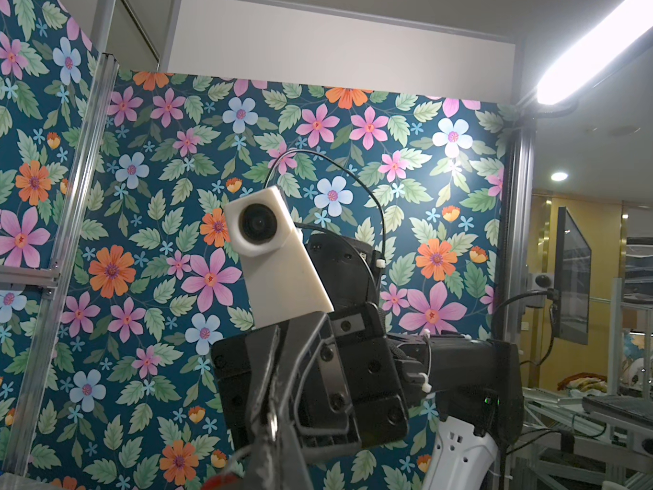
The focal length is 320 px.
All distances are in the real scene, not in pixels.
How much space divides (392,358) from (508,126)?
31.08 inches

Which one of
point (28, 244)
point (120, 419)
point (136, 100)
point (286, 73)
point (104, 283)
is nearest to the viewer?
point (28, 244)

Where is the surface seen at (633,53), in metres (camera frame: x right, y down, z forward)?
(0.461, -0.272, 0.586)

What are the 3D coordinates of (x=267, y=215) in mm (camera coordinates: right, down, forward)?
(-37, -16, 189)

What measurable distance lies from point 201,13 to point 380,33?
514 mm

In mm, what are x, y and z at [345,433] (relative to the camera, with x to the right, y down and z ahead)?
(8, 86, 155)

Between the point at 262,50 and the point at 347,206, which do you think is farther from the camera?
the point at 262,50

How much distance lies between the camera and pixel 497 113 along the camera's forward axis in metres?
0.833

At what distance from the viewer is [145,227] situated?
0.736 m

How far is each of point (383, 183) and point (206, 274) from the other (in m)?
0.460

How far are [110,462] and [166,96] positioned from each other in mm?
836

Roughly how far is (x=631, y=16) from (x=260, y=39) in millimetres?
763

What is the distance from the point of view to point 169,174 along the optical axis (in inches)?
29.95

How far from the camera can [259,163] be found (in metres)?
0.776

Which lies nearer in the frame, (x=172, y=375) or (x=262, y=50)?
(x=172, y=375)

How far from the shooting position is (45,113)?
0.626 m

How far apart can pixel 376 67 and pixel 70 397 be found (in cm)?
111.0

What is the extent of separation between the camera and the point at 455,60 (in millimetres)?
970

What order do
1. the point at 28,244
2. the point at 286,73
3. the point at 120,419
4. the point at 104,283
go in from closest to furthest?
1. the point at 28,244
2. the point at 120,419
3. the point at 104,283
4. the point at 286,73

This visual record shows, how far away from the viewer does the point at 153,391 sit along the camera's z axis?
0.676 meters

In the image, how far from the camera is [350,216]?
76.8cm

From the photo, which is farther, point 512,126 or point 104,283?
point 512,126

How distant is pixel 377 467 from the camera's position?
69.0 centimetres
